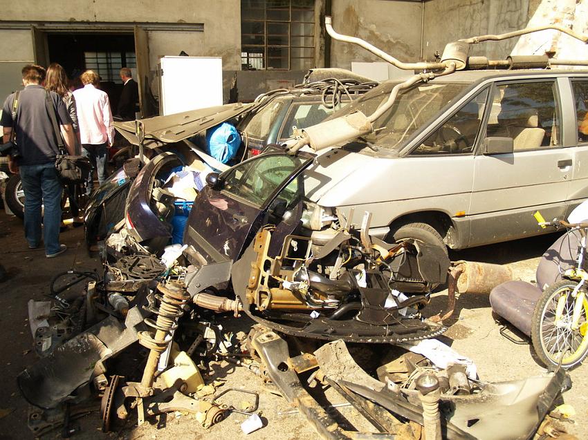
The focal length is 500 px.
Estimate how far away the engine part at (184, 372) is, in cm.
327.3
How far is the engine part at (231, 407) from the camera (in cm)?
326.4
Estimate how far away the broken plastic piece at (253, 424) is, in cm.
305.9
